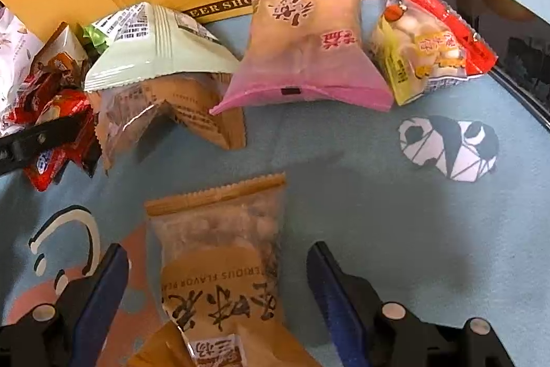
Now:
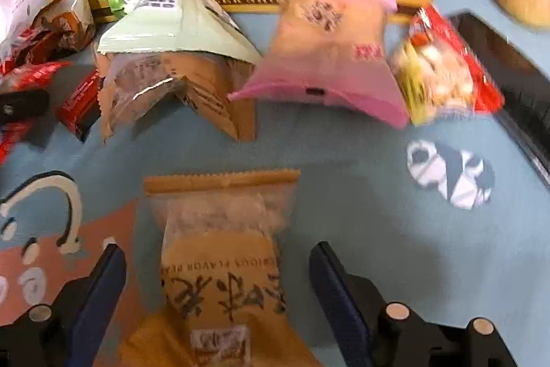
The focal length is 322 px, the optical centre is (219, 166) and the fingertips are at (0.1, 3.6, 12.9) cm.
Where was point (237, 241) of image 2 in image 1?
[226, 253]
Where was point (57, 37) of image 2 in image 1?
[57, 77]
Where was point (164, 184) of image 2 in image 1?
[163, 206]
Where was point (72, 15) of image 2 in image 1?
[65, 55]
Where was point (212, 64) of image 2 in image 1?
[193, 82]
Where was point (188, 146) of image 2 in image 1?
[184, 165]
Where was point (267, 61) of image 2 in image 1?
[242, 69]
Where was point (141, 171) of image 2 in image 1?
[144, 196]
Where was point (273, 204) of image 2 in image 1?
[262, 211]
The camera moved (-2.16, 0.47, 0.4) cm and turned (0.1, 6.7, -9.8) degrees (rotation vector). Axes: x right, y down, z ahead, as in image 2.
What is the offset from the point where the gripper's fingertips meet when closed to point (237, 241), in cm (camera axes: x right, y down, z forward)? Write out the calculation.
In image 1: (226, 253)
Lens distortion: small
Corrected for the turn = (226, 253) rotated by (-0.1, -6.7, 9.8) degrees = (173, 251)
Disparity in x = 173 − 237 = -64 px
Pixels from centre = 173 − 219 = -46 px
Depth = (focal length × move right − pixels from centre × move ahead) ÷ disparity = (322 × (-2.16) − (-46) × 0.4) ÷ (-64) = (-695.52 − (-18.4)) ÷ (-64) = -677.12 ÷ (-64) = 10.6 cm
Right of the camera = (x − centre x) × depth ÷ focal length = (237 − 219) × 10.6 ÷ 322 = 0.6 cm
Down from the camera = (y − centre y) × depth ÷ focal length = (241 − 166) × 10.6 ÷ 322 = 2.5 cm
From the fingertips = (right, down, depth) − fingertips = (0.6, 2.5, 10.6) − (0.1, 3.6, 12.9) = (0.5, -1.1, -2.3) cm
If I closed now, would that point be between the fingertips? maybe
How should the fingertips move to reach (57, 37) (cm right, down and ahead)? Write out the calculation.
In image 1: (57, 77)
Lens distortion: too large to triangulate
Estimated depth ≈ 24.2 cm
Right of the camera ≈ -14.3 cm
Down from the camera ≈ -11.4 cm
From the fingertips = (right, down, depth) − fingertips = (-14.3, -11.4, 24.2) − (0.1, 3.6, 12.9) = (-14.4, -15.0, 11.3) cm
If I closed now, would that point be between the fingertips? no
